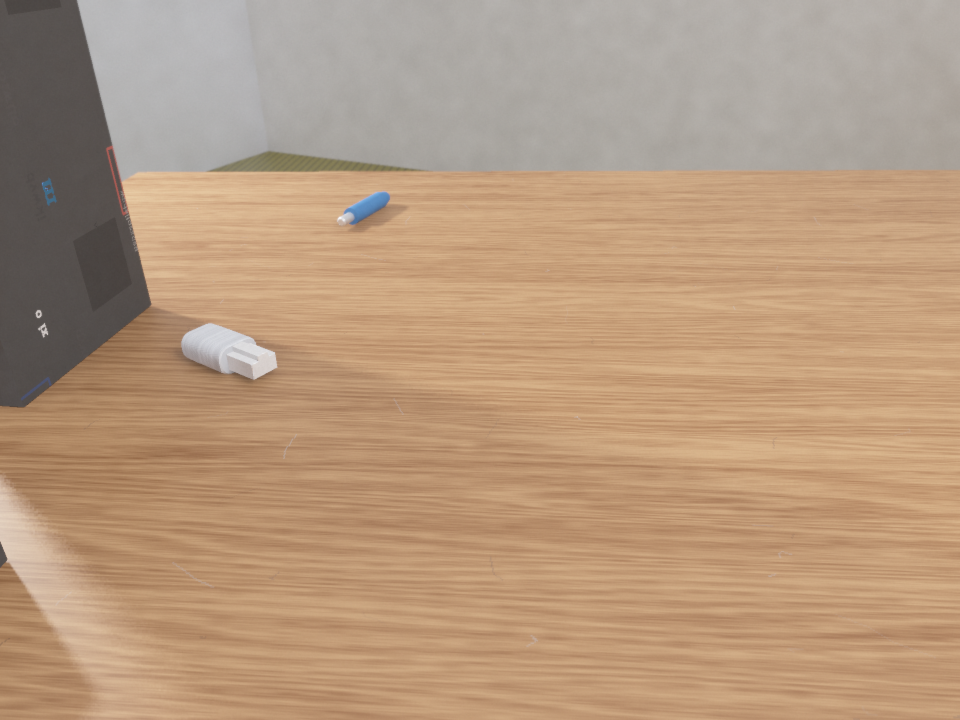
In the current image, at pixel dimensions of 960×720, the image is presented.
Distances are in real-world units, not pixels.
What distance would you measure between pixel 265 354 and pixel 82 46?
5.63 inches

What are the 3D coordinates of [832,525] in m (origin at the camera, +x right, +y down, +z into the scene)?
(0.099, 0.047, 0.223)

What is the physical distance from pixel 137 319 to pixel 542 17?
3281mm

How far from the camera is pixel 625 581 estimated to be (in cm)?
20.7

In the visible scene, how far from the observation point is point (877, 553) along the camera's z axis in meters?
0.21

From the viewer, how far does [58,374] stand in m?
0.31

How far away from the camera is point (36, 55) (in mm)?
288

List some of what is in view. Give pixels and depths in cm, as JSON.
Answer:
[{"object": "plug", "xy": [227, 351], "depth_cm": 30.5}]

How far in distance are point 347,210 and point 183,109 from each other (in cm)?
375.8

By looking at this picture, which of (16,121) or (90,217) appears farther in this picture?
(90,217)

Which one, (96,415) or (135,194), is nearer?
(96,415)

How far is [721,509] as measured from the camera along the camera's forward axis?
0.757ft

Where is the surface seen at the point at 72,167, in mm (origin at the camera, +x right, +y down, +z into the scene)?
(-159, -75, 310)

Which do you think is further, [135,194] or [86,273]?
[135,194]

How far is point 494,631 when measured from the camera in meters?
0.19

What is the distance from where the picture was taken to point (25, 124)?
0.28m

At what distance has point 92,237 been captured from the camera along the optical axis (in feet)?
1.06

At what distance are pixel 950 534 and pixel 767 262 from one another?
20.3cm
